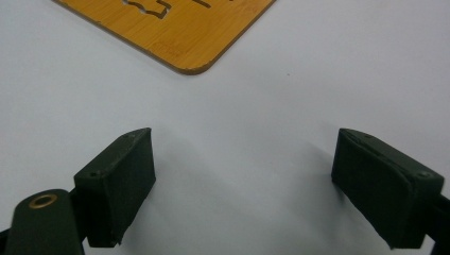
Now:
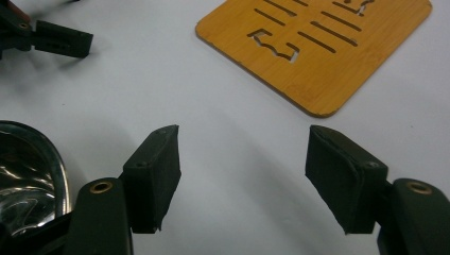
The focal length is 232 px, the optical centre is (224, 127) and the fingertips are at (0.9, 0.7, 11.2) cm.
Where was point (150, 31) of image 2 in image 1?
out of view
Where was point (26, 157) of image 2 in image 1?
out of view
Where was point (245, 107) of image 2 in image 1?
[102, 71]
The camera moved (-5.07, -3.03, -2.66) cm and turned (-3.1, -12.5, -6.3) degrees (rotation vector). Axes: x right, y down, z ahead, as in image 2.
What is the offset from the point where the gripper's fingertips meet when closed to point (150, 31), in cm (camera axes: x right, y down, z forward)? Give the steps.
Match in image 1: out of view, so can't triangulate
Estimated depth ≈ 21.6 cm
Right of the camera = (x − centre x) × depth / focal length = (150 − 224) × 21.6 / 232 = -6.9 cm
Down from the camera = (y − centre y) × depth / focal length = (31 − 127) × 21.6 / 232 = -8.9 cm
Offset = (right, down, depth) − fingertips = (-6.9, -8.9, 21.6) − (0.9, 0.7, 11.2) = (-7.8, -9.6, 10.4) cm
Between the fingers? no
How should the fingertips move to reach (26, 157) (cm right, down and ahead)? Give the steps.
Match in image 1: out of view, so can't triangulate
Estimated depth ≈ 14.4 cm
Right of the camera ≈ -12.5 cm
Down from the camera ≈ 1.9 cm
Offset = (right, down, depth) − fingertips = (-12.5, 1.9, 14.4) − (0.9, 0.7, 11.2) = (-13.4, 1.2, 3.2) cm
Between the fingers? no
